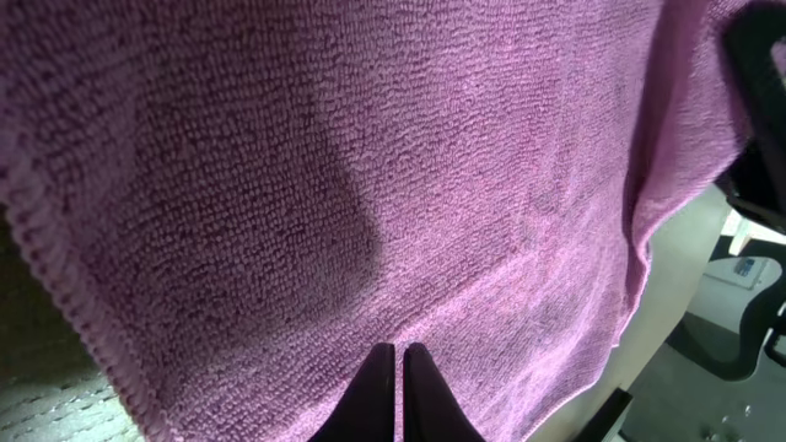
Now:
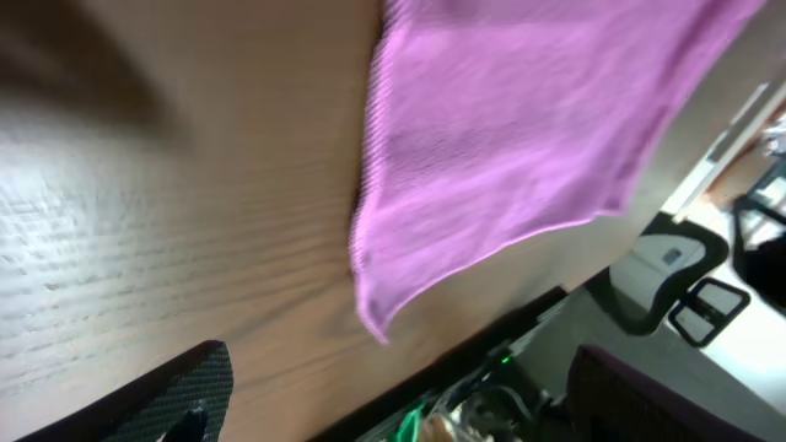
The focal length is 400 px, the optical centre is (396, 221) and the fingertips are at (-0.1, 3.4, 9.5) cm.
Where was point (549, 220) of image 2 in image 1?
[561, 392]
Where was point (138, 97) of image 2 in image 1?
out of view
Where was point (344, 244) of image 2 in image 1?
out of view
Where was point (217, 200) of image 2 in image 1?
out of view
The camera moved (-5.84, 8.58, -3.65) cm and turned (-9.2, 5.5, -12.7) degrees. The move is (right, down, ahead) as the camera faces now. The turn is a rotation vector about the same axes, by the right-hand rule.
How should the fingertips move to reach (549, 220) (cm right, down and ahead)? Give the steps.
Match in image 1: (561, 392)
Lens distortion: small
Corrected for the turn = (561, 392) rotated by (9.2, -5.5, 12.7) degrees = (479, 342)
Disparity in y = 342 - 220 = 122 px
Pixels from centre = 342 - 221 = 121 px
Depth = (focal length · move down - pixels from centre · move ahead) / disparity = (400 · 8.58 - 121 · (-3.65)) / 122 = (3432 - (-441.65)) / 122 = 3873.65 / 122 = 31.8 cm
Right of the camera = (x - centre x) · depth / focal length = (549 - 396) · 31.8 / 400 = 12.2 cm
Down from the camera = (y - centre y) · depth / focal length = (220 - 221) · 31.8 / 400 = -0.1 cm
Offset = (right, down, depth) - fingertips = (12.2, -0.1, 31.8) - (-0.1, 3.4, 9.5) = (12.3, -3.5, 22.3) cm
Between the fingers? no
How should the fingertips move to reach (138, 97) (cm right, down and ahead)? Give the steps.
Match in image 1: out of view, so can't triangulate
Depth by eye ≈ 9.5 cm
Right of the camera = (x - centre x) · depth / focal length = (138 - 396) · 9.5 / 400 = -6.1 cm
Down from the camera = (y - centre y) · depth / focal length = (97 - 221) · 9.5 / 400 = -2.9 cm
Offset = (right, down, depth) - fingertips = (-6.1, -2.9, 9.5) - (-0.1, 3.4, 9.5) = (-6.0, -6.3, 0.0) cm
Between the fingers? no
